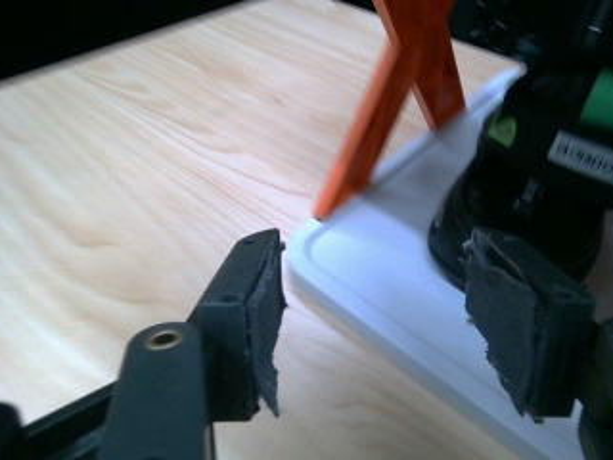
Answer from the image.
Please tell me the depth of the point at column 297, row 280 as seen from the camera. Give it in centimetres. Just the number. 19.9
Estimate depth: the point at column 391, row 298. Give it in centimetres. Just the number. 18.3
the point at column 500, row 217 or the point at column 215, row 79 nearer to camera point at column 500, row 217
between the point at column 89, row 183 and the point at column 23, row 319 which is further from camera point at column 89, row 183
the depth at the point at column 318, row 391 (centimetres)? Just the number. 16.5
